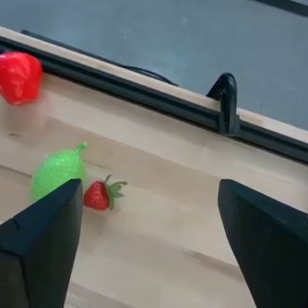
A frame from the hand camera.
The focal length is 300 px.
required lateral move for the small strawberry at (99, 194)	Left
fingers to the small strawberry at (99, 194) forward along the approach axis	7 inches
